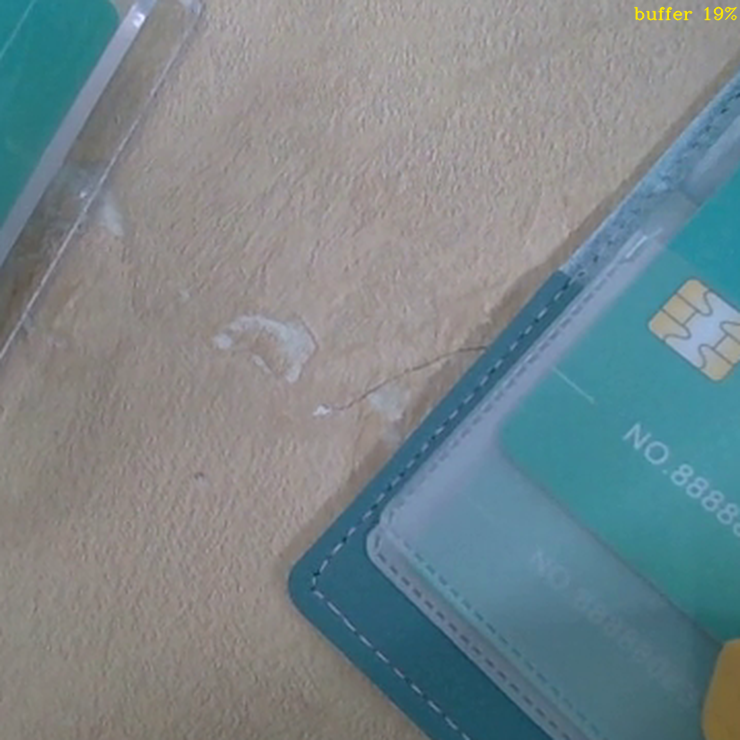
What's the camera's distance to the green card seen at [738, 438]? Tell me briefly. Roughly 9.6 cm.
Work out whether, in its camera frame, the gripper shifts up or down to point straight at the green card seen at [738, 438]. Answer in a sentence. Shift up, then it points at the green card seen at [738, 438].
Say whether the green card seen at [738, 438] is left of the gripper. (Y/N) N.
